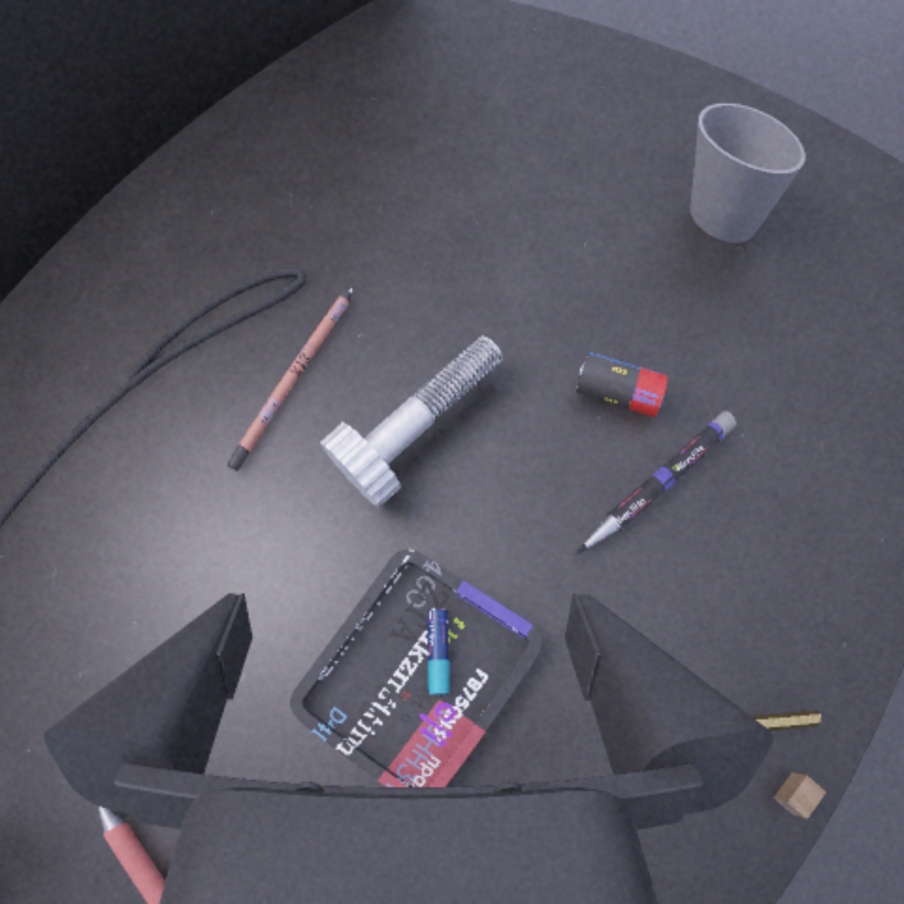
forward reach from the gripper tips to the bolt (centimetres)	17.5
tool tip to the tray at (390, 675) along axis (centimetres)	10.3
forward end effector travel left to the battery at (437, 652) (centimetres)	10.1
